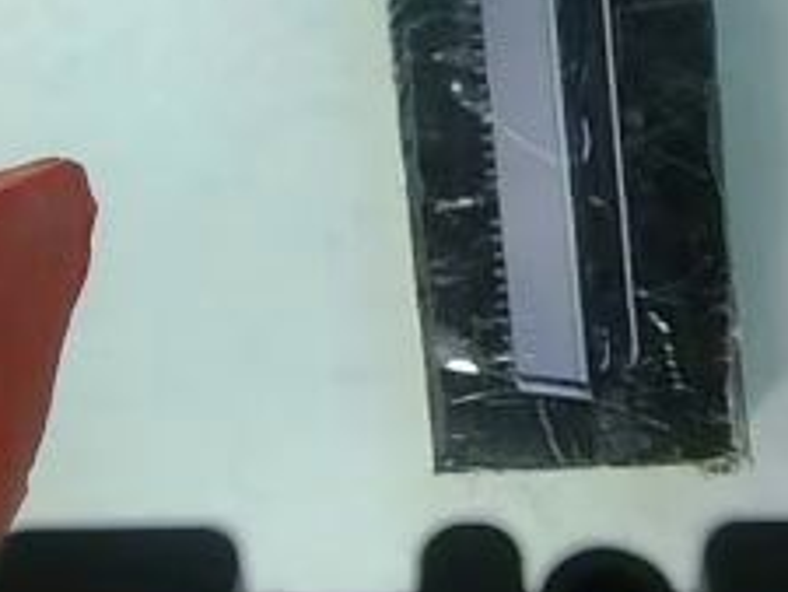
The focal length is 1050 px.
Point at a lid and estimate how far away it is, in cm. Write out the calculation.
Location: (555, 162)
Edge pixels: (401, 146), (722, 117)
Apparent size = √((722 − 401)² + (146 − 117)²) = 322 px
Physical size ≈ 5.3 cm
Distance = focal length × physical size / apparent size = 1050 × 5.3 / 322 = 17.3 cm
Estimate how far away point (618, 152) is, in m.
0.169
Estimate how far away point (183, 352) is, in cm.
21.6
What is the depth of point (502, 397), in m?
0.179
